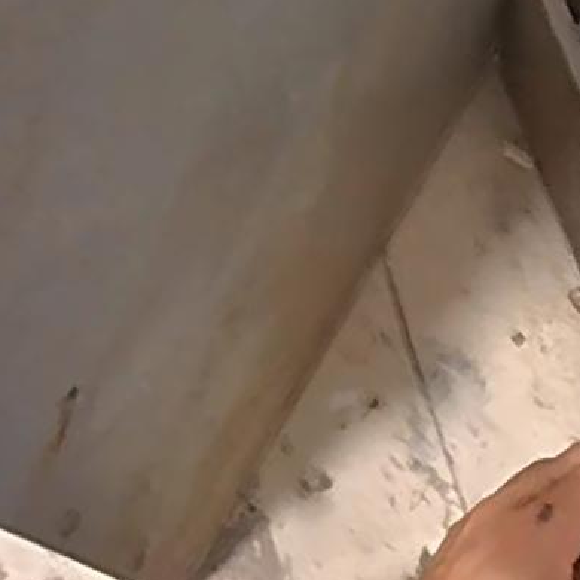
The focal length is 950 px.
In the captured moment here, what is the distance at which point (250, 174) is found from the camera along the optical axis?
427 mm

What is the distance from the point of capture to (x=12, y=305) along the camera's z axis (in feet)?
0.955

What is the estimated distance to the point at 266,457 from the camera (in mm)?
750

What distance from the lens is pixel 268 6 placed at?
1.156ft

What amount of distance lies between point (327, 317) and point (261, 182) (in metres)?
0.328

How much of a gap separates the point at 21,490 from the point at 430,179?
0.538m

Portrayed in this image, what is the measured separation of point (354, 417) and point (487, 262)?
0.576ft

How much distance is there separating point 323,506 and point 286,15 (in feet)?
1.493

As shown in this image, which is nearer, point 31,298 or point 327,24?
point 31,298

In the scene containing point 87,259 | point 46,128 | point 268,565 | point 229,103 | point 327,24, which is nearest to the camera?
point 46,128

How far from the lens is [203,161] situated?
368 mm

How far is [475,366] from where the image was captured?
0.771 meters

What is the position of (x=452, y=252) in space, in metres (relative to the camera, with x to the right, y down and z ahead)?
(0.140, -0.033, 0.804)

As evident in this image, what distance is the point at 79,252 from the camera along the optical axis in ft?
1.033

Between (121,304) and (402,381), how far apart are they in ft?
1.417

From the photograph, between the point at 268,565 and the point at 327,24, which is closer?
the point at 327,24

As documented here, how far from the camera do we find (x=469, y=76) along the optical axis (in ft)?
2.687

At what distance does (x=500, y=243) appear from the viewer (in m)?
0.806

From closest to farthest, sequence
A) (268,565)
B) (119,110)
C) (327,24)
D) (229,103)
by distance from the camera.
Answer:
1. (119,110)
2. (229,103)
3. (327,24)
4. (268,565)

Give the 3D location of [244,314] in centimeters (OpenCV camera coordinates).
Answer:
(-2.4, 1.2, 52.8)

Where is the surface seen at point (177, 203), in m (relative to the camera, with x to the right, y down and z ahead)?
(-0.042, -0.034, 0.365)

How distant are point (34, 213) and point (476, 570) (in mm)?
215

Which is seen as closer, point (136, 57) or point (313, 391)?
point (136, 57)
